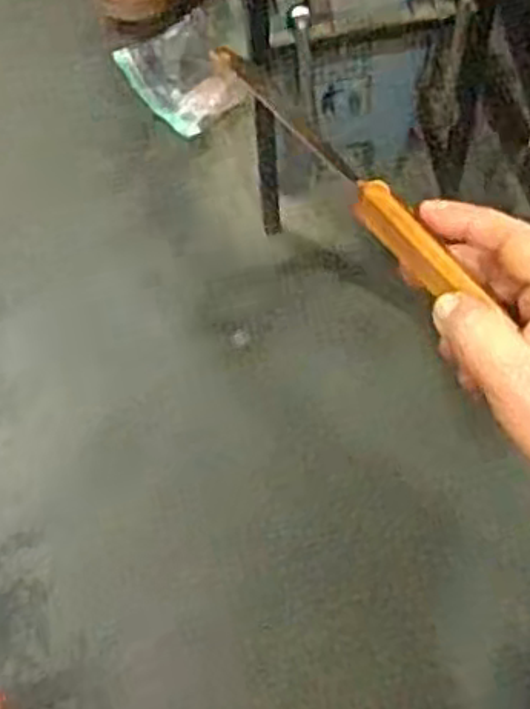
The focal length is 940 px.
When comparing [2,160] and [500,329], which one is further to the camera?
[2,160]

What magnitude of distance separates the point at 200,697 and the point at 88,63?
1.342 meters

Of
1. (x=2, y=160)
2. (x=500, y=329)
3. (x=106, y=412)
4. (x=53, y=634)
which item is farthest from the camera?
(x=2, y=160)

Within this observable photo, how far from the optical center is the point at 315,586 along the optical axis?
1.450 meters

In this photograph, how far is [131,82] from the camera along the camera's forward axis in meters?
2.029

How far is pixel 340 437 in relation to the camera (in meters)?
1.500

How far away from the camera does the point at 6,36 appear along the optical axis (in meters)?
2.201

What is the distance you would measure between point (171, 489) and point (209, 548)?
0.106m

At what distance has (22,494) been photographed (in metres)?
1.483

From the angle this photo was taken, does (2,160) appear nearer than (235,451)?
No

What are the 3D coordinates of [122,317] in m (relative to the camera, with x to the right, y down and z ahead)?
(-0.262, -0.071, 1.731)

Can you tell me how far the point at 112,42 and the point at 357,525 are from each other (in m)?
1.195

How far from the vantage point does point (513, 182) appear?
1724 millimetres

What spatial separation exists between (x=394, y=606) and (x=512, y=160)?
81.9 centimetres

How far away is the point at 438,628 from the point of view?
4.605ft

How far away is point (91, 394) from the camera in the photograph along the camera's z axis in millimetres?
1624

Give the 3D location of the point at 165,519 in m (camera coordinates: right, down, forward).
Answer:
(-0.153, 0.247, 1.489)

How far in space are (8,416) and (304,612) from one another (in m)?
0.568

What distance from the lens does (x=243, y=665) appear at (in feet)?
4.697

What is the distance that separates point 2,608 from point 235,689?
354mm

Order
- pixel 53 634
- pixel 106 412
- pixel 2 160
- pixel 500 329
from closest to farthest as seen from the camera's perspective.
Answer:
1. pixel 500 329
2. pixel 53 634
3. pixel 106 412
4. pixel 2 160

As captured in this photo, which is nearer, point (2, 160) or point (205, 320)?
point (205, 320)

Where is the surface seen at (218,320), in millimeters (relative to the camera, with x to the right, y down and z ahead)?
(-82, -63, 1675)
